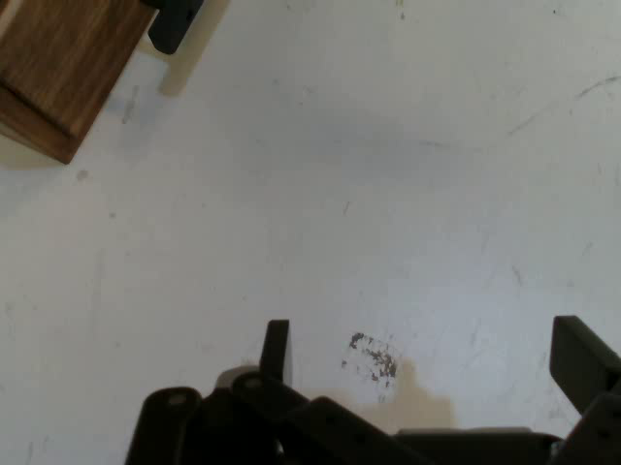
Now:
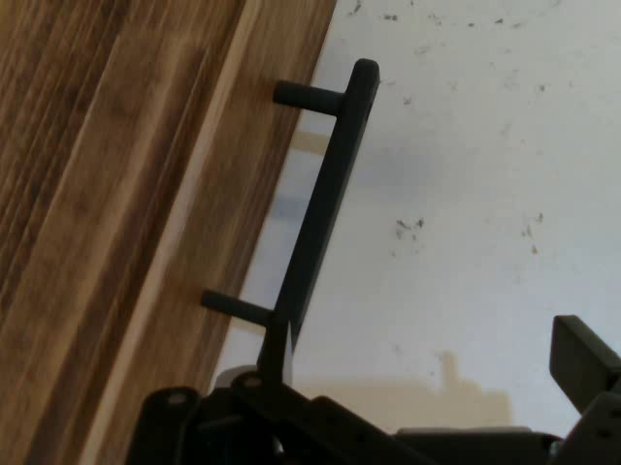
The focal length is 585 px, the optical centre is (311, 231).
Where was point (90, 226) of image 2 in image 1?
out of view
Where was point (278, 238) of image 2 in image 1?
out of view
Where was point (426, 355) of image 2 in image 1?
[300, 89]
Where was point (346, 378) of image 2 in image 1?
[230, 101]
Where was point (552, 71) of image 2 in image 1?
out of view
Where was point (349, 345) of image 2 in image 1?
[237, 75]
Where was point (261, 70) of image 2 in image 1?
out of view
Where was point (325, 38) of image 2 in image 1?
out of view
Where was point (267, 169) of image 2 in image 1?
out of view
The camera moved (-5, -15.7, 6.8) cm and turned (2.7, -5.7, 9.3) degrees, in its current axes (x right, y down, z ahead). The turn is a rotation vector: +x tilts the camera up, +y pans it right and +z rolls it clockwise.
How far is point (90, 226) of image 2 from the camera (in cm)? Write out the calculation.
Same point in image 1: out of view, so can't triangulate
Depth ≈ 26.5 cm
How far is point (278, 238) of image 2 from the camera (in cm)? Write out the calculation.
Same point in image 1: out of view, so can't triangulate
Depth ≈ 39.2 cm
